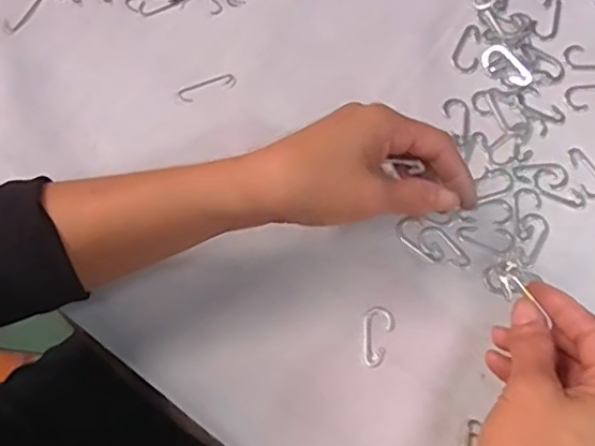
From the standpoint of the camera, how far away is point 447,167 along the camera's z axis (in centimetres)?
34.1

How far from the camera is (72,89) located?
1.391ft

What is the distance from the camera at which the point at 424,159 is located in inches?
13.38

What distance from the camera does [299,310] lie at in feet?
1.294

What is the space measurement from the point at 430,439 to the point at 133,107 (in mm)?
290

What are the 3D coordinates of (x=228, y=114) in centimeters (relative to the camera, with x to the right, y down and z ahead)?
(-4.8, -7.5, 42.5)

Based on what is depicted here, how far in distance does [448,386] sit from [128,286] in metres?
0.210

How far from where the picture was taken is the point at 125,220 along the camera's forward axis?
12.06 inches

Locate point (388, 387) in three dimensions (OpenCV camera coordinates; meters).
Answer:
(0.056, 0.102, 0.386)

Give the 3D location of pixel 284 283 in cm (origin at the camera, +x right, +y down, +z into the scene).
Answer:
(-0.8, 3.9, 39.7)

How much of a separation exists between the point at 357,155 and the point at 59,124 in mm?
225

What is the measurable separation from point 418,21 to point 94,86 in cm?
23.3

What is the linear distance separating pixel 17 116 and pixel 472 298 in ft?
1.081

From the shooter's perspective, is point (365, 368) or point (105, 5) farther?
point (105, 5)

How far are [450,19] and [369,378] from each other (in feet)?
0.836

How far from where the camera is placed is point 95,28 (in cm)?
43.4

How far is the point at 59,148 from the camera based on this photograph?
0.416m

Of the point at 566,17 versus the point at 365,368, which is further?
the point at 566,17

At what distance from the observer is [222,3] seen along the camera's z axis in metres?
0.440

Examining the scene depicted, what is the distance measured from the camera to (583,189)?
1.373 feet

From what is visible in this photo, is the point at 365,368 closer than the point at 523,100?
Yes
